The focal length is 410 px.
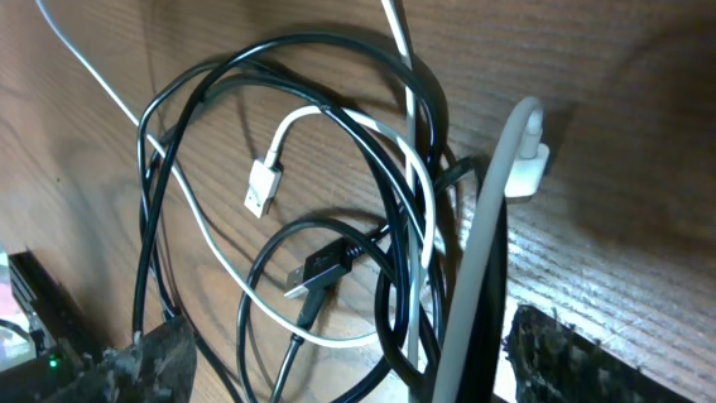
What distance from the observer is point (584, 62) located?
10.9cm

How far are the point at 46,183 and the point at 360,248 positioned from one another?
394 millimetres

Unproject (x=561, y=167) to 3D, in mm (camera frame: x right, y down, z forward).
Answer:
(57, -9, 116)

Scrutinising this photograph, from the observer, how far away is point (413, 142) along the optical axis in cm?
14.1

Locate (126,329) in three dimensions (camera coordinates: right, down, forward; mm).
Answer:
(-194, 107, 332)

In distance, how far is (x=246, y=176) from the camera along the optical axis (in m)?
0.201

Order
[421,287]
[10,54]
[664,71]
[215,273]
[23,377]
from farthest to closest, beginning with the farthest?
[10,54], [23,377], [215,273], [421,287], [664,71]

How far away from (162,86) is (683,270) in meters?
0.248

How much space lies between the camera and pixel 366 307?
168 mm

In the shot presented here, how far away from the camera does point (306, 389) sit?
201mm

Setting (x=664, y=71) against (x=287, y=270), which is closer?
(x=664, y=71)

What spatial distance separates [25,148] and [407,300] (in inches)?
18.47

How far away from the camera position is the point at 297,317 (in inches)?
7.67

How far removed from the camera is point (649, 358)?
111 millimetres

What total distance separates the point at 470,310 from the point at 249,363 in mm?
186

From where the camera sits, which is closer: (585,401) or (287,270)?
(585,401)

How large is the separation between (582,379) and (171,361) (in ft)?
0.278

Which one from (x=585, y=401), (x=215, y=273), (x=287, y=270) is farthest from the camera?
(x=215, y=273)

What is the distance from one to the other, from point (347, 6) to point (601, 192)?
0.342 feet

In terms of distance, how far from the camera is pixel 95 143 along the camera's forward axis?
0.303 meters

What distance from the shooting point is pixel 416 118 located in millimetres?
140

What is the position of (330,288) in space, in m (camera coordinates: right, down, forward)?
(-0.012, 0.038, 0.179)

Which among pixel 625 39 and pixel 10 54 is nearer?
pixel 625 39
